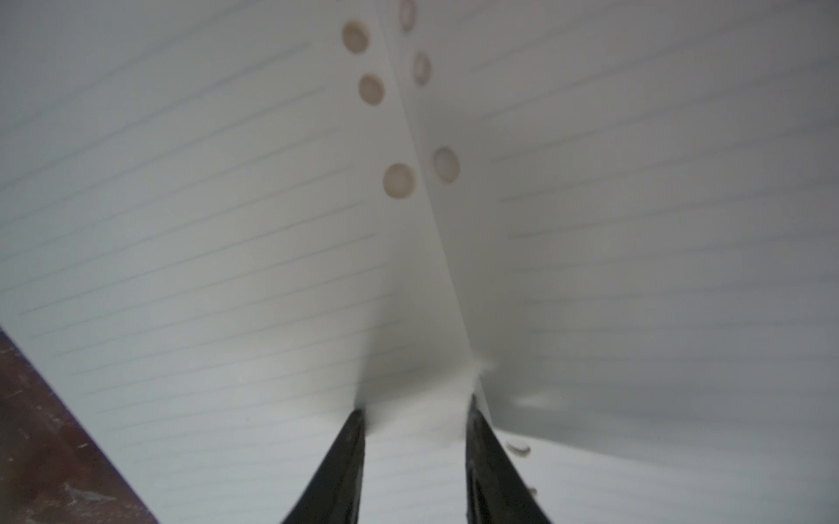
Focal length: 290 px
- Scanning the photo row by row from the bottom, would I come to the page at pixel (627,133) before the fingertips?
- no
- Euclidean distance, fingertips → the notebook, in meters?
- 0.067m
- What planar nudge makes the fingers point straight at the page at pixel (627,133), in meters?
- 0.041m to the right and 0.082m up
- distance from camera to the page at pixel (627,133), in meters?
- 0.057m
